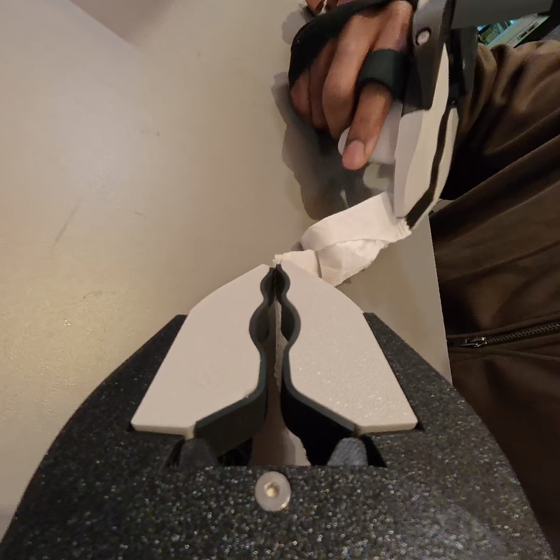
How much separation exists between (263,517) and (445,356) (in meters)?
0.264

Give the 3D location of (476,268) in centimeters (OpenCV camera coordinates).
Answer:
(20.1, -1.1, 30.8)

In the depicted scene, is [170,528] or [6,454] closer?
[170,528]

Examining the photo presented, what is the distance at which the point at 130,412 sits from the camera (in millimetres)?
65

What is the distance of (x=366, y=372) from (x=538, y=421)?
260 millimetres

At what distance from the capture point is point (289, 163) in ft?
0.757

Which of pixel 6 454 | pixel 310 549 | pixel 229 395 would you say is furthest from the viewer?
pixel 6 454

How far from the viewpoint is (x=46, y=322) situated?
10.9cm

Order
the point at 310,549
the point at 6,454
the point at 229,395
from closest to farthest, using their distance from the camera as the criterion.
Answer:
the point at 310,549, the point at 229,395, the point at 6,454

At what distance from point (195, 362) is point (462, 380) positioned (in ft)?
0.843

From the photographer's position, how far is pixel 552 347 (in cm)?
24.7

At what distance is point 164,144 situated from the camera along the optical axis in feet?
0.554

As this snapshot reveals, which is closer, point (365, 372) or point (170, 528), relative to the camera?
point (170, 528)

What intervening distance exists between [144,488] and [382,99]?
21.3cm

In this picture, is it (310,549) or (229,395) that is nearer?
(310,549)

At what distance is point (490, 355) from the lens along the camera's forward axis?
0.880 feet

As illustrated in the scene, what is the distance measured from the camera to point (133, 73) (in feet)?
0.571

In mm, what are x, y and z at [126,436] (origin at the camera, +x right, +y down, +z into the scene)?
(-32, 33, 61)

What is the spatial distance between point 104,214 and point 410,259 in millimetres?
256

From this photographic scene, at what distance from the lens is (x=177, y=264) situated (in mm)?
148

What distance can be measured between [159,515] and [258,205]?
17.3 cm

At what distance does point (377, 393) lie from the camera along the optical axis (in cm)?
7.0

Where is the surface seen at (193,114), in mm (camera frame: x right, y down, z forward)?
(-54, -103, 190)
